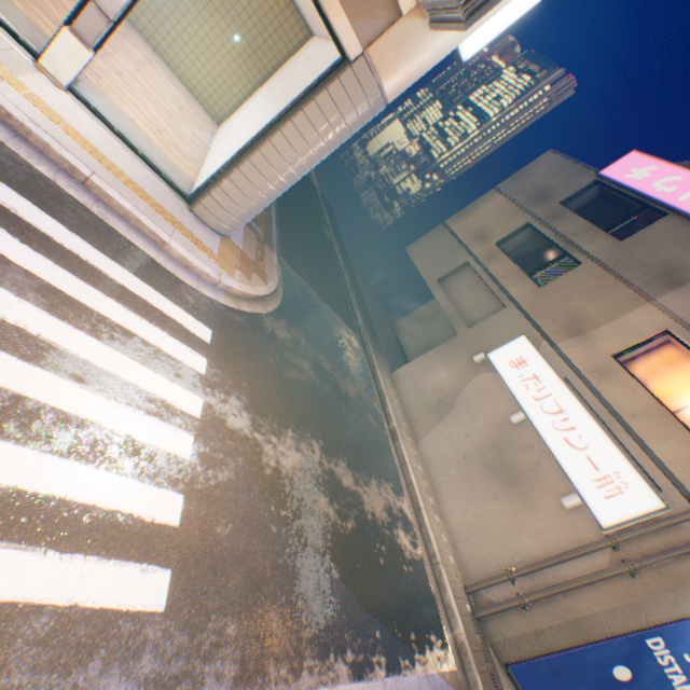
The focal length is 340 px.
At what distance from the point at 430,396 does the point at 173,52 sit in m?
14.7

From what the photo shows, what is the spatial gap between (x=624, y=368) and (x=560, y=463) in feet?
12.7

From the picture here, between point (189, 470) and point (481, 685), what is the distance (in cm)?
785

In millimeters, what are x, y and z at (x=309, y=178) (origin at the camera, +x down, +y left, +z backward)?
(-14039, 2953, -29078)

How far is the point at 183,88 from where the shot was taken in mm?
11672

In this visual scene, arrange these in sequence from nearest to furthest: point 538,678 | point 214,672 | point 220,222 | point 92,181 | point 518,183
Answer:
point 214,672
point 92,181
point 220,222
point 538,678
point 518,183

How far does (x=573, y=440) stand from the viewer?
9727 mm

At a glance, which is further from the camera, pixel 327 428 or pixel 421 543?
pixel 421 543

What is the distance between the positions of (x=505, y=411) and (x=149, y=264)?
1092 cm

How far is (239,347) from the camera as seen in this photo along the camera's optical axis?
21.7 feet

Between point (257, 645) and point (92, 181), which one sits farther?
point (92, 181)

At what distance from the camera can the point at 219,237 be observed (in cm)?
789

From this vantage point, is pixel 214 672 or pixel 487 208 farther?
pixel 487 208

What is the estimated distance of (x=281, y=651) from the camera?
4.01 metres

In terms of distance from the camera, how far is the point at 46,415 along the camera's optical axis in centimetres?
325

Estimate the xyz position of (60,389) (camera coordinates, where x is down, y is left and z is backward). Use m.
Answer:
(0.45, 2.87, -3.48)

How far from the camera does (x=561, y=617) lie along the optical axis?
8109mm

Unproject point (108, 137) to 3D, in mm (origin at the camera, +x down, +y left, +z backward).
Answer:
(-3743, 4268, -6223)

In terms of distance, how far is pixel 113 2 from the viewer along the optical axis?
5.23 metres

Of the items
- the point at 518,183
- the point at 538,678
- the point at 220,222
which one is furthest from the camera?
the point at 518,183

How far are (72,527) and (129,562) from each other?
1.98 ft

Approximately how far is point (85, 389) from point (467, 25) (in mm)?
6432

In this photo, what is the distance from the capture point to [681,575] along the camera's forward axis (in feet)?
24.4
